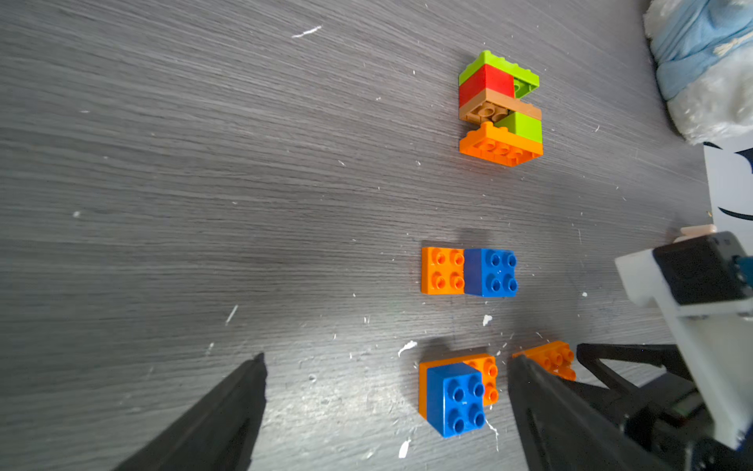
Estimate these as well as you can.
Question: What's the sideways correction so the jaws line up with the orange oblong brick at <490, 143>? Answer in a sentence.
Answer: Relative to the jaws, the side-to-side position of the orange oblong brick at <490, 143> is 8.5 centimetres to the right.

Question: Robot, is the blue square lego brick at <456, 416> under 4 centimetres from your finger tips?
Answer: no

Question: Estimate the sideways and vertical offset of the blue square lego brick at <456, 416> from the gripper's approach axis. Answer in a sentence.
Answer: To center the blue square lego brick at <456, 416> on the tool axis, the gripper moves 4.3 centimetres to the right and 7.7 centimetres down.

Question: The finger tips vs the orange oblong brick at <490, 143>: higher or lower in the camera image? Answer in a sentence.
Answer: In the camera image, the finger tips appear lower than the orange oblong brick at <490, 143>.

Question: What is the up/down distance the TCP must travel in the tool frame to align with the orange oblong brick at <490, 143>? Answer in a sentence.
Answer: For the arm to point straight at the orange oblong brick at <490, 143>, its up/down shift in the gripper's own frame is 4.9 centimetres up.

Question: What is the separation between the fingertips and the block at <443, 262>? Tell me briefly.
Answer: Distance from the fingertips to the block at <443, 262>: 10.5 centimetres.

